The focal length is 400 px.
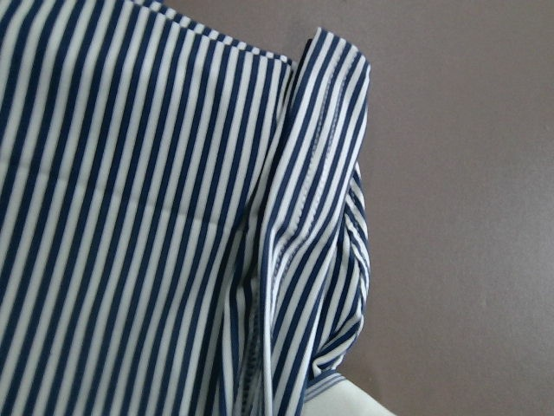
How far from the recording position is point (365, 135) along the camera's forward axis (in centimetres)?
19.5

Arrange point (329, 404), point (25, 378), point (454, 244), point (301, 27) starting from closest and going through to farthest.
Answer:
1. point (25, 378)
2. point (329, 404)
3. point (301, 27)
4. point (454, 244)

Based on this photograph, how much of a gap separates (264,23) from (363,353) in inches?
6.16

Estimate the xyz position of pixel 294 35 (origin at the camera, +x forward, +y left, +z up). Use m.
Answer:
(0.185, -0.008, 0.079)

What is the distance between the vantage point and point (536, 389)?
0.222m

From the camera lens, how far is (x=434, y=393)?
197 millimetres

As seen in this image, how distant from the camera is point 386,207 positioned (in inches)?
7.70

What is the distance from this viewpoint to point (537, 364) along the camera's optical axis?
22.4cm

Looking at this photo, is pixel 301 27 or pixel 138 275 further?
pixel 301 27

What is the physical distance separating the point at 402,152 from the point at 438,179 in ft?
0.085

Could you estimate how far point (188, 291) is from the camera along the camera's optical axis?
0.505 feet

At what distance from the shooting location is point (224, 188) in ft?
0.522

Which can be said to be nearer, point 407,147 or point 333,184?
point 333,184

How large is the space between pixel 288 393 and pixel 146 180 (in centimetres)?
9.7

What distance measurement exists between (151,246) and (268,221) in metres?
0.045

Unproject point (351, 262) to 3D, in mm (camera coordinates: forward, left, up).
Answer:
(175, -32, -24)

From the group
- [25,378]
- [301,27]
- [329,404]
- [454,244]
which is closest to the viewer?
[25,378]

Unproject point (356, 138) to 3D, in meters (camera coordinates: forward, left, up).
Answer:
(0.175, -0.034, 0.030)

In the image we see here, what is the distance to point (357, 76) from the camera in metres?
0.176

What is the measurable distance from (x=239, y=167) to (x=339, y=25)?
0.091 meters

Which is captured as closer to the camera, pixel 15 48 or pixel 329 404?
pixel 15 48

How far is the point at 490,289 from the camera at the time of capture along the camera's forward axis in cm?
21.6

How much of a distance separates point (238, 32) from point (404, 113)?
0.091m
